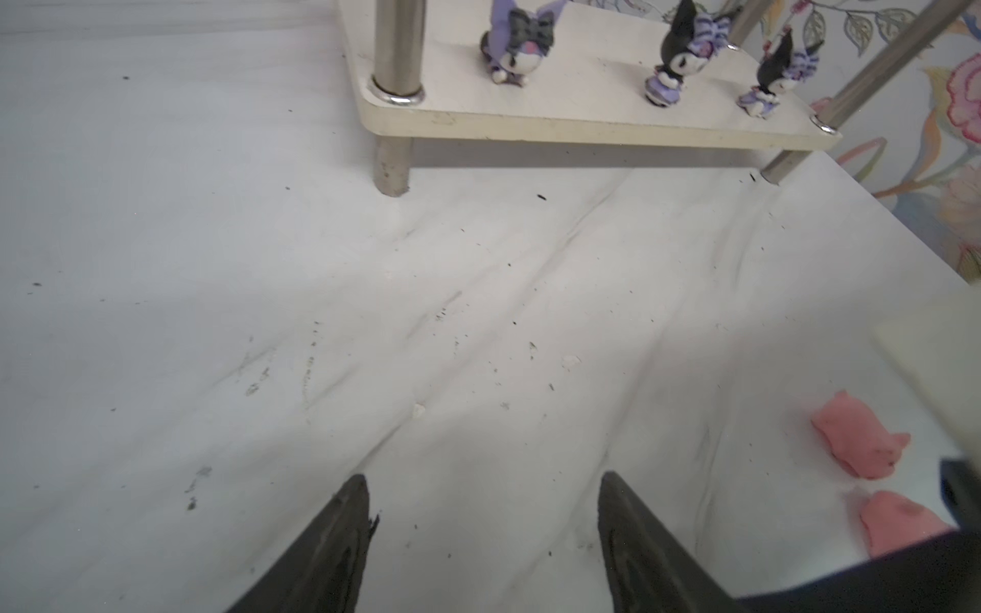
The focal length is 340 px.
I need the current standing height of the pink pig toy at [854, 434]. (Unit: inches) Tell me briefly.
Its top is 1 in up.
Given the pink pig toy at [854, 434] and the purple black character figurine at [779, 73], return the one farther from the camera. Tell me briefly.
The purple black character figurine.
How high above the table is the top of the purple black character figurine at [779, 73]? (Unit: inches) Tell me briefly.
It reaches 5 in.
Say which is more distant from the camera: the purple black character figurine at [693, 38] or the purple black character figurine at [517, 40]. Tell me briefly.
The more distant is the purple black character figurine at [693, 38].
